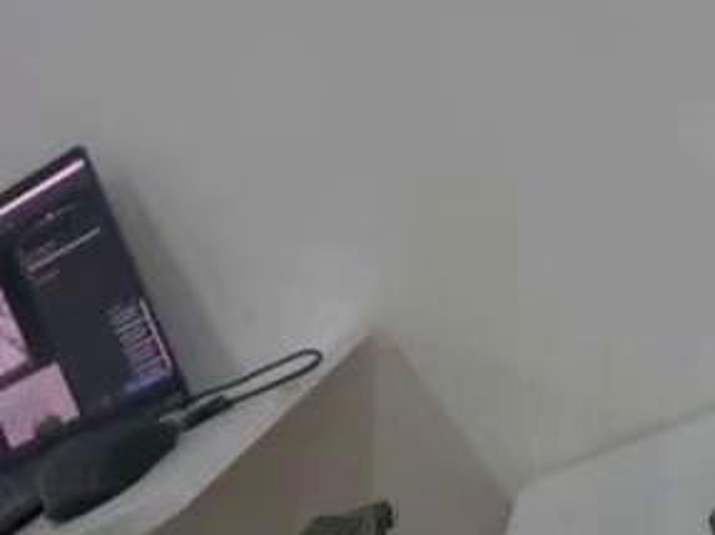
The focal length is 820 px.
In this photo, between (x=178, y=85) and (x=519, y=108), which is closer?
(x=519, y=108)

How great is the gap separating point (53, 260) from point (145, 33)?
22.9cm

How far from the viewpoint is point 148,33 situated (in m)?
0.780

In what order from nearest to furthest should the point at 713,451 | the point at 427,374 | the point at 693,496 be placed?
the point at 693,496, the point at 713,451, the point at 427,374

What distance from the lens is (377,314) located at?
76.3cm

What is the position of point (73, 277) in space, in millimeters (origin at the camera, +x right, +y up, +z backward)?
(-259, -11, -832)

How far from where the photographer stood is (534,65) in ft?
2.170

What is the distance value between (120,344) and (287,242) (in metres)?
0.187

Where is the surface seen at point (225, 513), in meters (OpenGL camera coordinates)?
(-0.133, -0.255, -0.875)

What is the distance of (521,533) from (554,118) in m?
0.343

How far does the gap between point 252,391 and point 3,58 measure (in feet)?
1.389

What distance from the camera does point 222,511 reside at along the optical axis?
875 mm

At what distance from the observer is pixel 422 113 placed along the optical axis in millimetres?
705

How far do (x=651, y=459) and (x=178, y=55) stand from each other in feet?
1.768

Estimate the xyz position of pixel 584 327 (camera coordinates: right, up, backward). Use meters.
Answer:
(0.197, -0.052, -0.693)

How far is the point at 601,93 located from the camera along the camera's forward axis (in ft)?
2.120

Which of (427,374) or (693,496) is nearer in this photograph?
(693,496)

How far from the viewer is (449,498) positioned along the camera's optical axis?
77.8cm

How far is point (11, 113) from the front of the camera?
850 mm

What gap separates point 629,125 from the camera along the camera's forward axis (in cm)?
64.4

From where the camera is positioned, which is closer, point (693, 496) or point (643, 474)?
point (693, 496)

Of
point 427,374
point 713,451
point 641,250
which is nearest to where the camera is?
point 713,451

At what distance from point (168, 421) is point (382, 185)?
0.879ft
